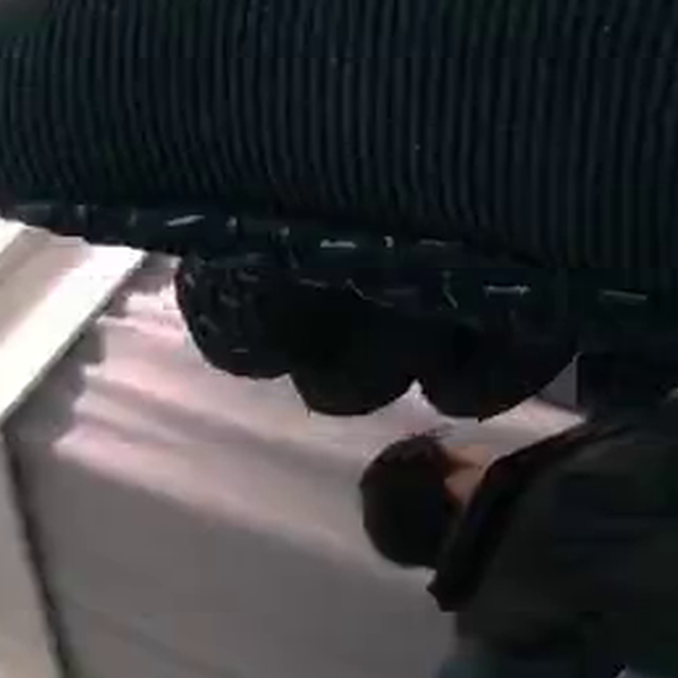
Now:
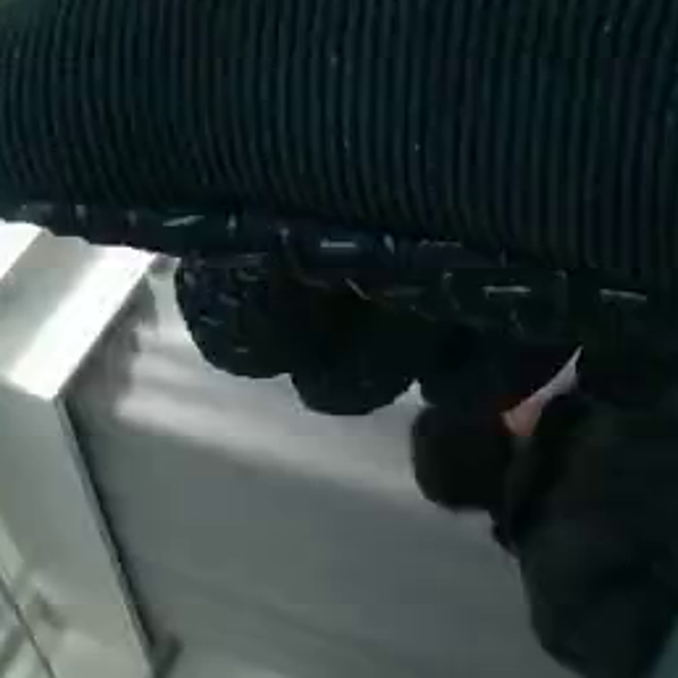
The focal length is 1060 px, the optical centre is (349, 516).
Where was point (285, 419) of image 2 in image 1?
[229, 467]
